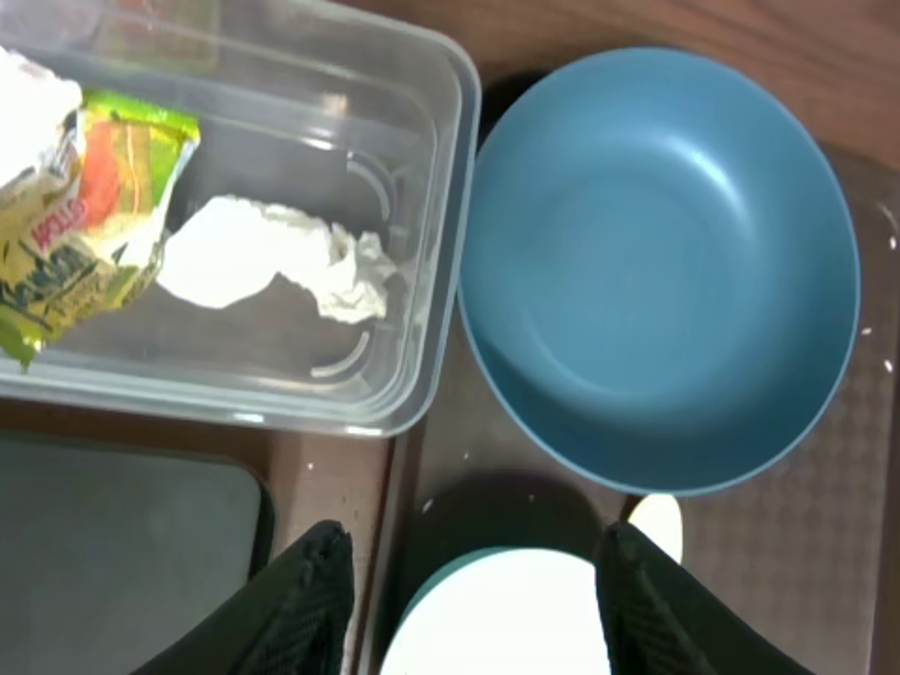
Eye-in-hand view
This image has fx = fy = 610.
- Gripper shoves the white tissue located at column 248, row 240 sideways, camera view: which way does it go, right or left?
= left
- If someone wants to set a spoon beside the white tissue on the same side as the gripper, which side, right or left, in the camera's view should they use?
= right
